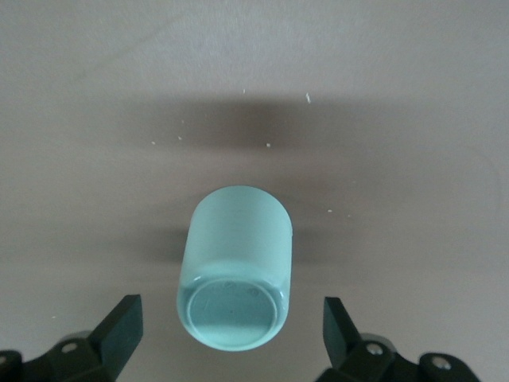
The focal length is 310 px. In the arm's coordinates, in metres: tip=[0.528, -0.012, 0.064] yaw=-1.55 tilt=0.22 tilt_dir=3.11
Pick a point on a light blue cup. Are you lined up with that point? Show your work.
Light blue cup: at (234, 286)
Going straight down, the gripper lands at: (236, 304)
Error right in the picture: about 0.000 m
Error up in the picture: about 0.021 m
Picture right, in the arm's axes = (cos(yaw), sin(yaw)) = (cos(-1.55), sin(-1.55)) = (0.021, -1.000)
Picture up, in the arm's axes = (-sin(yaw), cos(yaw)) = (1.000, 0.021)
Move = error right * picture right + error up * picture up = 0.000 * (0.021, -1.000) + 0.021 * (1.000, 0.021) = (0.021, 0.000) m
Target = tip + move = (0.528, -0.012) + (0.021, 0.000) = (0.549, -0.012) m
Length of the move = sqrt(0.021^2 + 0.000^2) = 0.021 m
Lined up (within 0.02 m)? 0.021 >= 0.02, so no
